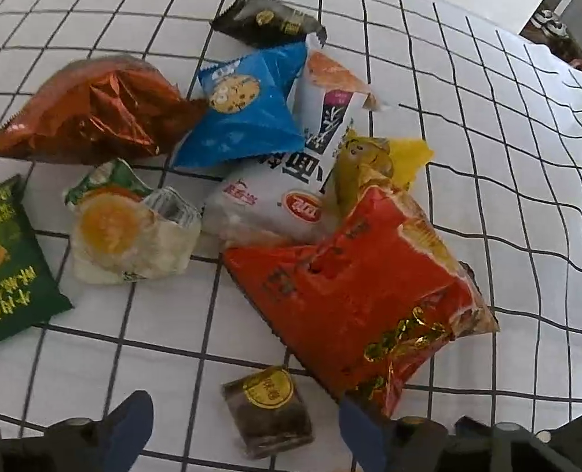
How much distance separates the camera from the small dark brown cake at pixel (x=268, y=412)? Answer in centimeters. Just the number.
15.6
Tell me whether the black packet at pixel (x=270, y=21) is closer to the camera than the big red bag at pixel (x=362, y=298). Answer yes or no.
no
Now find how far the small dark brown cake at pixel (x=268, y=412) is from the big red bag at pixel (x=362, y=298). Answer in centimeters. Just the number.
5.6
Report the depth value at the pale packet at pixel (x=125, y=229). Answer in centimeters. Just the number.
16.9
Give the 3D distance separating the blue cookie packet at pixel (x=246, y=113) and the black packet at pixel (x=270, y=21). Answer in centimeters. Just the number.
10.1
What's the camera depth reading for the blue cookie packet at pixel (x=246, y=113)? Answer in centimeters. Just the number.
19.3
